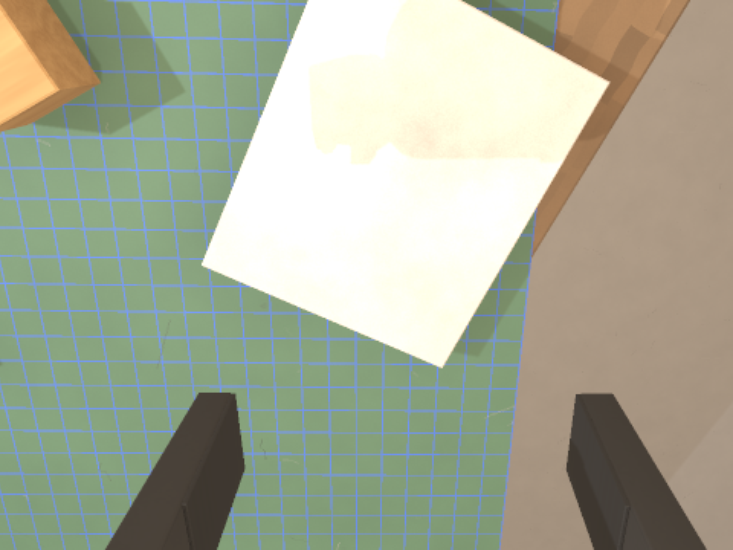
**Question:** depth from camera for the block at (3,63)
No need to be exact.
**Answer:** Depth: 0.25 meters.

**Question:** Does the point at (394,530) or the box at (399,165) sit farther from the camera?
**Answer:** The more distant is the point at (394,530).

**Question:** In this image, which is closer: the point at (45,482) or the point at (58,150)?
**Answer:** I'd say the point at (58,150).

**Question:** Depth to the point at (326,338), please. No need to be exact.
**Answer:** Looks like 0.34 meters.

